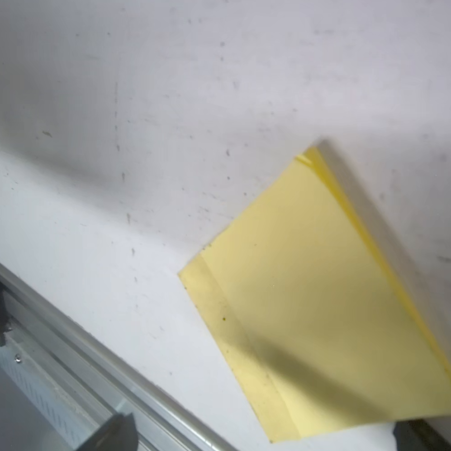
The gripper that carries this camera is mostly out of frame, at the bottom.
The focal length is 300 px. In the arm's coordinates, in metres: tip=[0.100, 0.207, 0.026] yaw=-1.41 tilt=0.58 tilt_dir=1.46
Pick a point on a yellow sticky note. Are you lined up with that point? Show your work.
Yellow sticky note: pixel (333, 354)
Going straight down, the gripper lands at: (292, 386)
Gap right in the picture ~ 0.014 m
Gap up in the picture ~ 0.019 m
Picture right, in the arm's axes = (cos(yaw), sin(yaw)) = (cos(-1.41), sin(-1.41)) = (0.160, -0.987)
Picture up, in the arm's axes = (-sin(yaw), cos(yaw)) = (0.987, 0.160)
Move = gap right * picture right + gap up * picture up = 0.014 * (0.160, -0.987) + 0.019 * (0.987, 0.160) = (0.021, -0.011) m
New position = tip + move = (0.100, 0.207) + (0.021, -0.011) = (0.121, 0.196) m
Length of the move = sqrt(0.021**2 + (-0.011)**2) = 0.024 m
Lined up (within 0.02 m)? 0.024 >= 0.02, so no
